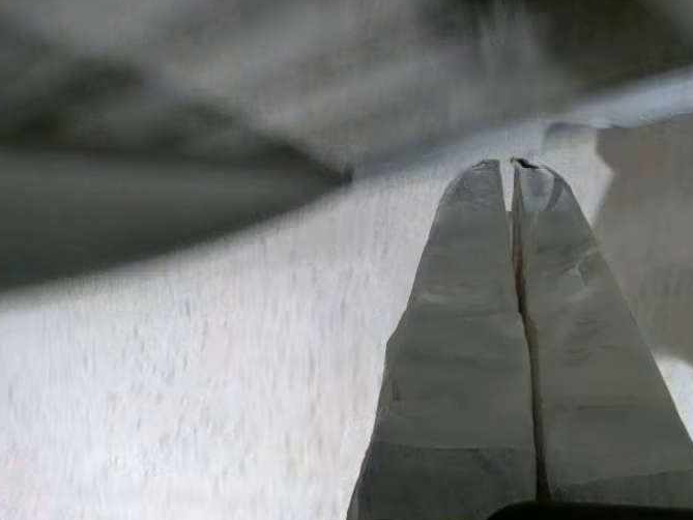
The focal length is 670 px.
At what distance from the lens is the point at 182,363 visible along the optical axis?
0.293 meters

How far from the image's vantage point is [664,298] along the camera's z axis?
0.506 ft

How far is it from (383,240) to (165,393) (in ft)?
0.461

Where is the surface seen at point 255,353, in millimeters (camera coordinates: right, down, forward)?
(-33, 35, 261)

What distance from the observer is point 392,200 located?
21.2cm

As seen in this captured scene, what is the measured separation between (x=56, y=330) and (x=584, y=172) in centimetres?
29.6

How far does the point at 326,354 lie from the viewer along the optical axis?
235 mm

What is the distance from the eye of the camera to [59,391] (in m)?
0.366

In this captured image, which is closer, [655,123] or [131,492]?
[655,123]

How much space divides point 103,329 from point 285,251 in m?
0.132

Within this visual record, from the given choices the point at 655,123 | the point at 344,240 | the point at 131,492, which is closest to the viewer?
the point at 655,123

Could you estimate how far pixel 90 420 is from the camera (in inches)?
13.64

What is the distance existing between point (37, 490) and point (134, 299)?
0.145 metres

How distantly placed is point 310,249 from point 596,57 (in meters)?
0.119

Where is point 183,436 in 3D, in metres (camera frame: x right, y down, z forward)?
(-0.067, 0.074, 0.295)

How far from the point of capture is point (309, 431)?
243 millimetres

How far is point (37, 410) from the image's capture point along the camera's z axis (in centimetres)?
38.4

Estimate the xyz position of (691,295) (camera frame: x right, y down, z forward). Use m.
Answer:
(0.082, 0.009, 0.149)

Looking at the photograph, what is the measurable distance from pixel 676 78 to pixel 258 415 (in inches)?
7.43

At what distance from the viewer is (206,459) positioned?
28.4 cm

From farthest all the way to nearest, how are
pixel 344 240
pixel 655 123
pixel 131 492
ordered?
pixel 131 492, pixel 344 240, pixel 655 123

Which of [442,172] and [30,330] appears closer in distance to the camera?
[442,172]
